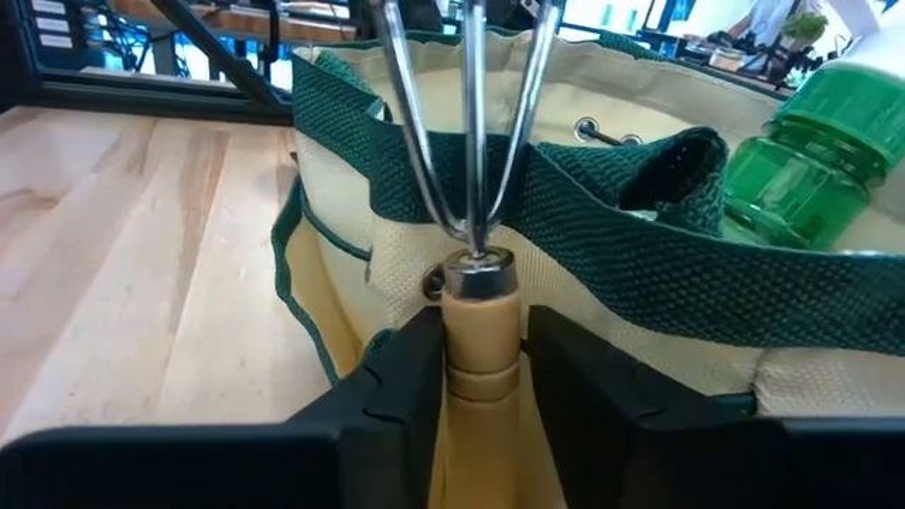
TCP vertical move in camera frame for the bottle at pixel (806, 170):
up
EE vertical move in image to aim at the bag at pixel (768, 323):
up
the bottle at pixel (806, 170) along-axis offset from the gripper tips (centimetres):
3.3
the bag at pixel (768, 323) side relative to gripper (left/right):
right
